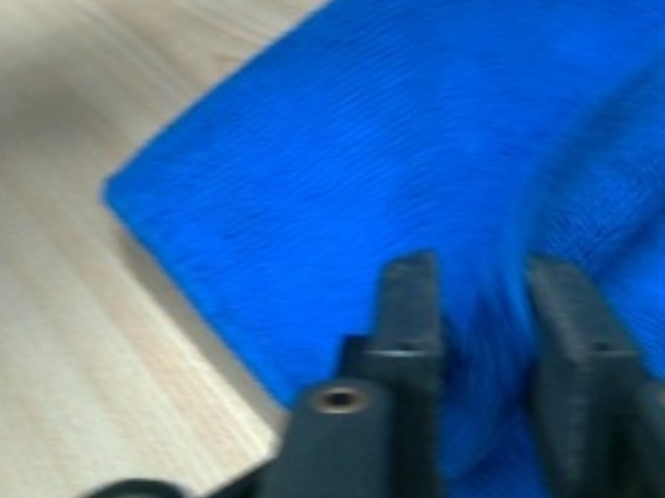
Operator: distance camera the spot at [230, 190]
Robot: ~0.152 m
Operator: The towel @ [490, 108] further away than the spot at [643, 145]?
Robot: yep
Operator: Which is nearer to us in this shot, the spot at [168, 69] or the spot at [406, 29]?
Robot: the spot at [406, 29]
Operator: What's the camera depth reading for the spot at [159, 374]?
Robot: ~0.153 m
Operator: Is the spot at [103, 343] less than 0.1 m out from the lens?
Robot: nope
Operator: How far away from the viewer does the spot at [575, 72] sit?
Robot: ~0.160 m
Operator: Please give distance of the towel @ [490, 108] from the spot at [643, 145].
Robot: ~0.055 m
